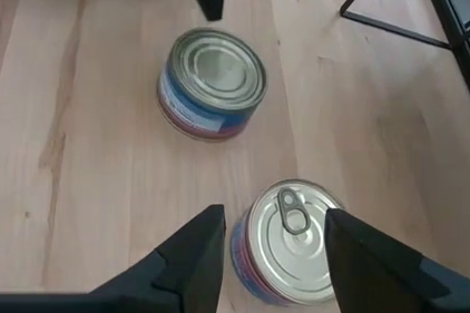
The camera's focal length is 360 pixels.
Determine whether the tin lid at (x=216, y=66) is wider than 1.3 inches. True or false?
true
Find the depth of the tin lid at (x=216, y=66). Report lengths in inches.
10.8
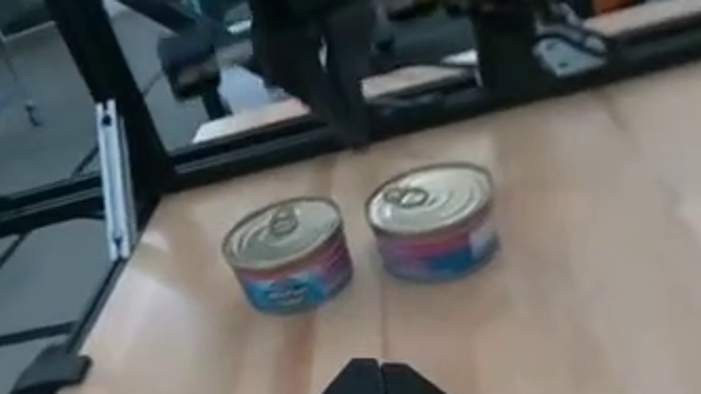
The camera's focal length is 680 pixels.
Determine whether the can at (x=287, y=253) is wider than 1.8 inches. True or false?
true
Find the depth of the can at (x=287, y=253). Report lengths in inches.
17.3
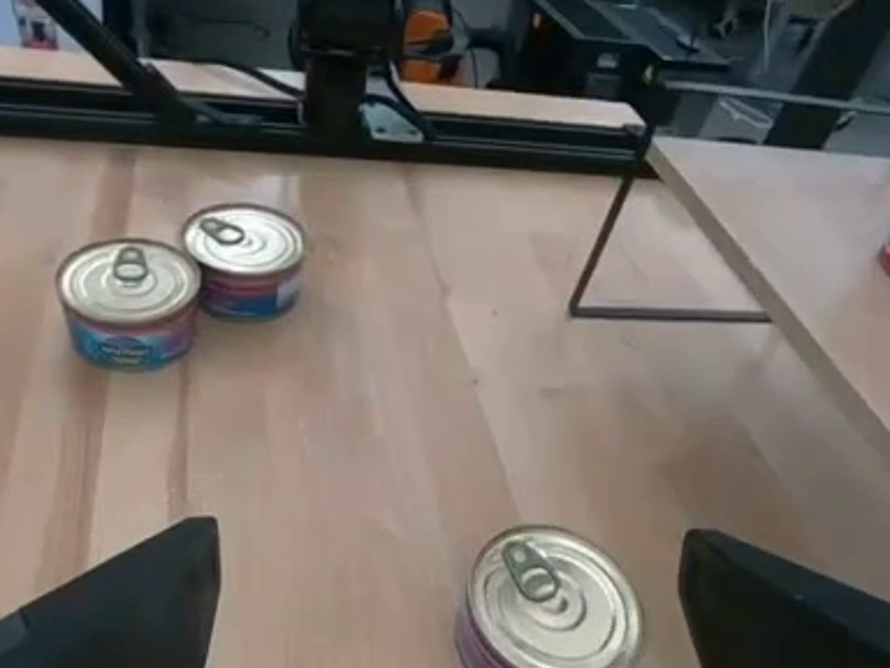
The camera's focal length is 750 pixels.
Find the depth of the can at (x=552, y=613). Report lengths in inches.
13.6
